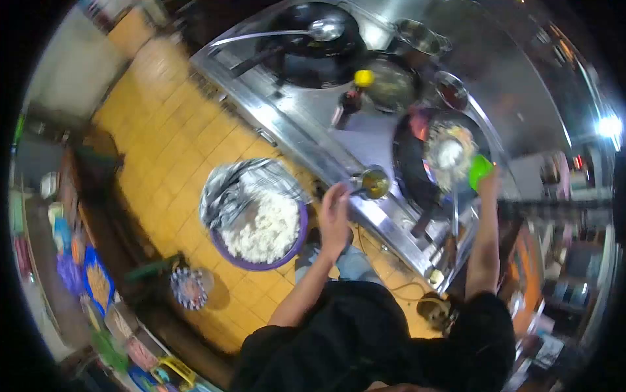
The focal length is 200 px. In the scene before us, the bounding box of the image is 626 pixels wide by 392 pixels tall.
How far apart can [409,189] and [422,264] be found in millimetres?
284

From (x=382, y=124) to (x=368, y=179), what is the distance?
8.32 inches

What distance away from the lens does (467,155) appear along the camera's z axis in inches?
24.66

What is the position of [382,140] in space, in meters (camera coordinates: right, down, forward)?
(0.250, -0.199, 0.683)

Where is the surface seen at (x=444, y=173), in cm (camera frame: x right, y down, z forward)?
(51.1, -9.0, 66.5)

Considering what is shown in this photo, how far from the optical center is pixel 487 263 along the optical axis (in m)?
0.295

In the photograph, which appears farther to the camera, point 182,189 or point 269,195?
point 182,189

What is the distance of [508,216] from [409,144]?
83.2cm

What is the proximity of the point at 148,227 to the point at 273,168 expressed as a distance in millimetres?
1506

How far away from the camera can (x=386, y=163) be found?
2.243 ft

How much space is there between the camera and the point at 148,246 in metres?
1.094

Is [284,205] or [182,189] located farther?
[182,189]

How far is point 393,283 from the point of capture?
136.4 centimetres

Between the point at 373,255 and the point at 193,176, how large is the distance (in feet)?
4.568

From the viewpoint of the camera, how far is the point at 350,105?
0.543m

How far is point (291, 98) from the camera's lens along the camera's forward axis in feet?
2.279

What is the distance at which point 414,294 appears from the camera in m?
1.343

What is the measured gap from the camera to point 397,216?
734 mm

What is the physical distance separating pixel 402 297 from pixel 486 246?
50.93 inches

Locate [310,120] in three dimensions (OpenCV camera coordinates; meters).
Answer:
(-0.010, -0.276, 0.711)
